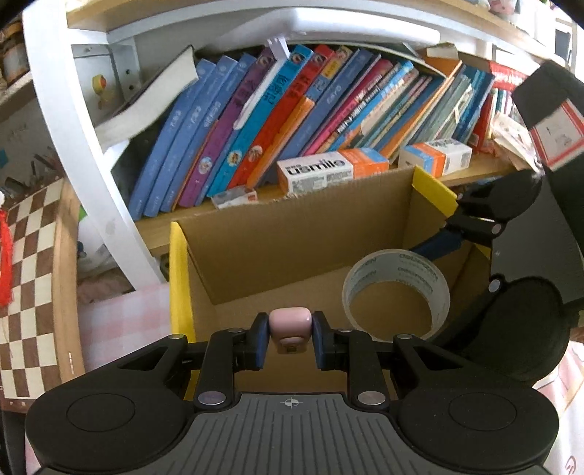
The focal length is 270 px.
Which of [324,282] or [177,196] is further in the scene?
[177,196]

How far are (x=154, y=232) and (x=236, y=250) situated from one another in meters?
0.157

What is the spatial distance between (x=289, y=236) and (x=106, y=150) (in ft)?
0.709

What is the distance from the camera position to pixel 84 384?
53mm

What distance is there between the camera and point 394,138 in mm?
377

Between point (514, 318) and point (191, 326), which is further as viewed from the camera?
point (191, 326)

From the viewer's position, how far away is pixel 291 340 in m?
0.136

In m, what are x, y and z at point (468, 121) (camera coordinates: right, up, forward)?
(0.338, 0.251, 0.400)

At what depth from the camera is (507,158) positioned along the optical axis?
403 mm

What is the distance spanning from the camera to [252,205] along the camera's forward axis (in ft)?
0.722

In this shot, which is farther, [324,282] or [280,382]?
[324,282]

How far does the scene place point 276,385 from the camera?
0.224 meters

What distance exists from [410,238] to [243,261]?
18.6 cm

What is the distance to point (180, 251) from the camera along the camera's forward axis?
0.638ft

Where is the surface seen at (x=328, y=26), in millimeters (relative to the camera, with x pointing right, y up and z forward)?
(28, 177, 158)

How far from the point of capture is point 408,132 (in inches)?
14.72

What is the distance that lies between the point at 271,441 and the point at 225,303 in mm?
252
